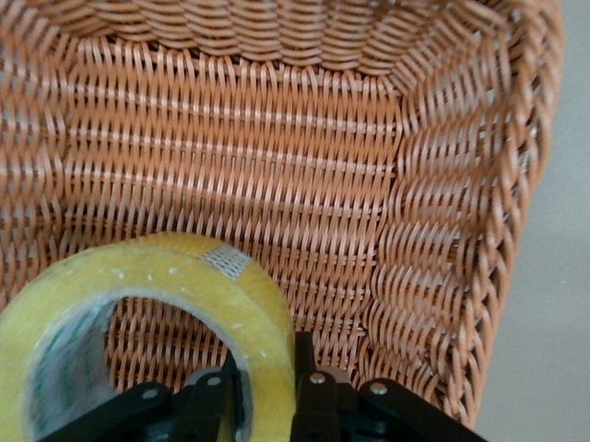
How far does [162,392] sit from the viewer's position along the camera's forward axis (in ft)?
0.361

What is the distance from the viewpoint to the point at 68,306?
4.35 inches

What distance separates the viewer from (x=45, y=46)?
0.168m

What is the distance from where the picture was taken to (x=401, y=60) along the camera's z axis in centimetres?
17.0

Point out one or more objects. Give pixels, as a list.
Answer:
- tape (167, 305)

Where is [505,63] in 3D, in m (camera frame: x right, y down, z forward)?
(0.078, -0.060, 0.132)

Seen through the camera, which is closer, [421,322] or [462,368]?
[462,368]

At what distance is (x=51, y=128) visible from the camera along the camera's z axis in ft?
0.583

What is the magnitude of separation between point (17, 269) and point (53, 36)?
0.115 m

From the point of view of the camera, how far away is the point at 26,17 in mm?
159

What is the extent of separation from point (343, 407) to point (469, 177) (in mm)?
101

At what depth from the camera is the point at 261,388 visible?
119 millimetres

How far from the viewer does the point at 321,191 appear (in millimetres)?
192

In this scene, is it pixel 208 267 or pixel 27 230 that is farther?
pixel 27 230

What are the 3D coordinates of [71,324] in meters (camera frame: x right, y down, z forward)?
(-0.075, 0.034, 0.118)

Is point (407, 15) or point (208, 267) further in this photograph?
point (407, 15)

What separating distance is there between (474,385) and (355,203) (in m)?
0.099

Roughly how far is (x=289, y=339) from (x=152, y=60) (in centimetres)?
15.3
